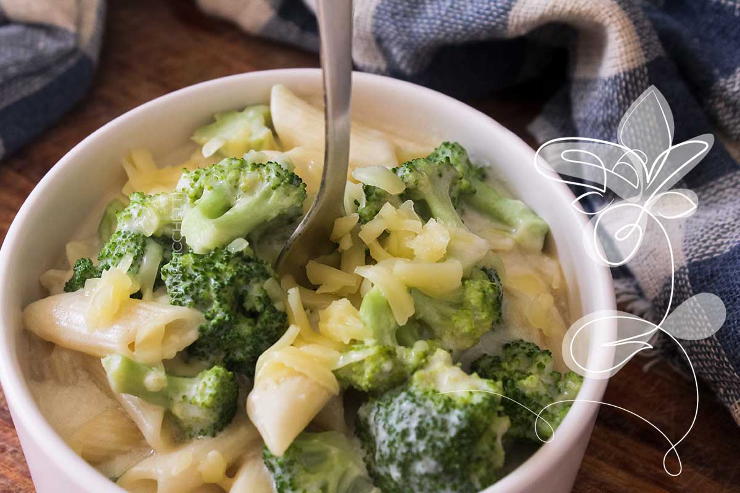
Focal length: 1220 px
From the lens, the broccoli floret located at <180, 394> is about 28 cm away.
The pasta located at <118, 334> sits 29 cm from the camera.
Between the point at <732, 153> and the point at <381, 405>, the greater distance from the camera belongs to the point at <732, 153>.
